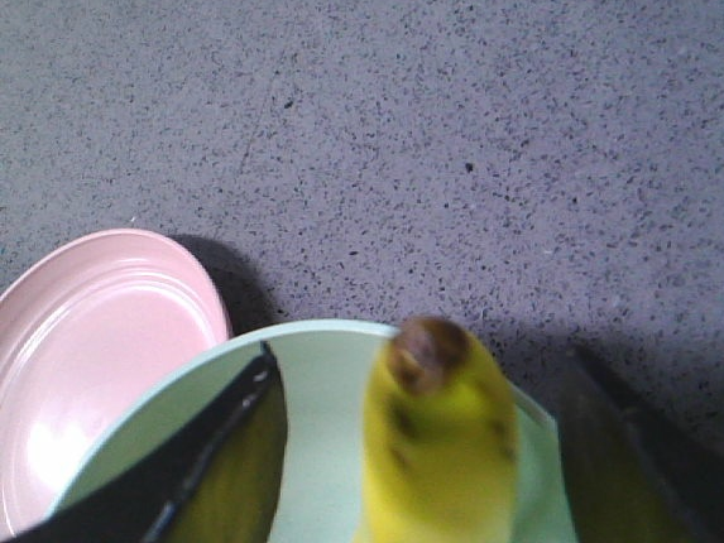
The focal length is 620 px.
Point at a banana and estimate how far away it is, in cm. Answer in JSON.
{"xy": [439, 411], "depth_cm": 12.7}
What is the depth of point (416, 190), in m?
0.30
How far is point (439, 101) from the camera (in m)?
0.32
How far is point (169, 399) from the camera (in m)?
0.19
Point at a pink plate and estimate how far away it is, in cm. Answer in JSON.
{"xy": [119, 306], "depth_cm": 33.6}
